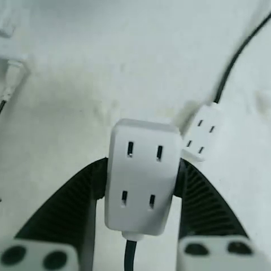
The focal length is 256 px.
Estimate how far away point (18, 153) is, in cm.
27.9
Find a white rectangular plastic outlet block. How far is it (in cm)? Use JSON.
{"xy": [141, 180], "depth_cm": 12.3}
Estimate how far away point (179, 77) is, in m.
0.249
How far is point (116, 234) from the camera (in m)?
0.262
